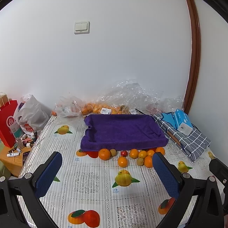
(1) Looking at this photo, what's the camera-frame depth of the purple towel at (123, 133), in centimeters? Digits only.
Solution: 48.5
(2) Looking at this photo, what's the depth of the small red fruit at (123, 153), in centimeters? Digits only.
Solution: 36.6
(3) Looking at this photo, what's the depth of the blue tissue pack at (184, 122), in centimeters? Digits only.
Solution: 46.6
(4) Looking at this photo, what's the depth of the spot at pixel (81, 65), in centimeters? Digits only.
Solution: 57.8
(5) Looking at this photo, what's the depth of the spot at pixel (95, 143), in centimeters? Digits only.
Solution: 37.0
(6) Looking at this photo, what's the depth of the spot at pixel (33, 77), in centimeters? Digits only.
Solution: 54.8
